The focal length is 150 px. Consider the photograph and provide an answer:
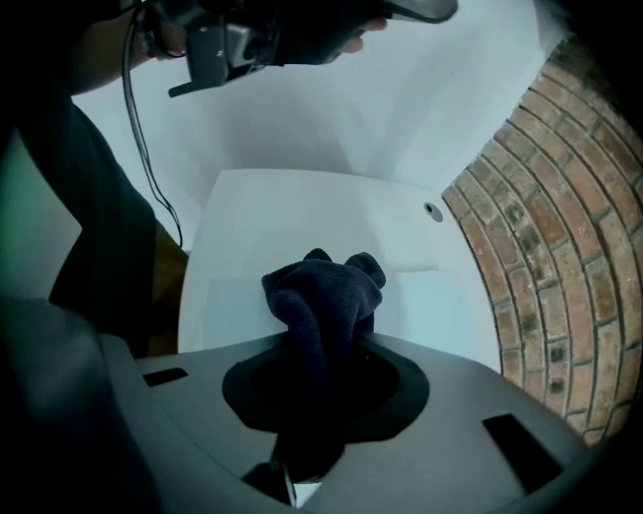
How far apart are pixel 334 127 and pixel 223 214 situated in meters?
0.265

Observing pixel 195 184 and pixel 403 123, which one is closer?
pixel 403 123

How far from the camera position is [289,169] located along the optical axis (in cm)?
31.9

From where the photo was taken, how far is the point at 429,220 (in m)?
0.336

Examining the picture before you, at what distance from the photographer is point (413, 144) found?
0.865ft

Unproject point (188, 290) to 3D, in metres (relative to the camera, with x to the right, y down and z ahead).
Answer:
(-0.192, 0.048, 0.167)

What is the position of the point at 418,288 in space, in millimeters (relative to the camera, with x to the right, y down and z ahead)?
(163, 56, 240)

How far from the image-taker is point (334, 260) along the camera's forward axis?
232 millimetres

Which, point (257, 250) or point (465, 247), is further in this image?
point (465, 247)

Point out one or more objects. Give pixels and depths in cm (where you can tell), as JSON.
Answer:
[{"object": "sheet", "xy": [447, 311], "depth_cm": 23.2}, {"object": "brick wall", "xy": [564, 231]}, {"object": "cloth", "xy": [327, 291], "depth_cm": 9.2}]

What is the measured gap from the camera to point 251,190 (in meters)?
0.267

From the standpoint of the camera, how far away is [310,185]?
30.1 cm

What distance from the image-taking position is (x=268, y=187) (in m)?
0.278

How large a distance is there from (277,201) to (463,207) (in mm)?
491

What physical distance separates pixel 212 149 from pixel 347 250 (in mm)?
376

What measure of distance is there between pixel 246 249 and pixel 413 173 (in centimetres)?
41.9

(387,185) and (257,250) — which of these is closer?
(257,250)

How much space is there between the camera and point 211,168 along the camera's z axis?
0.294 meters
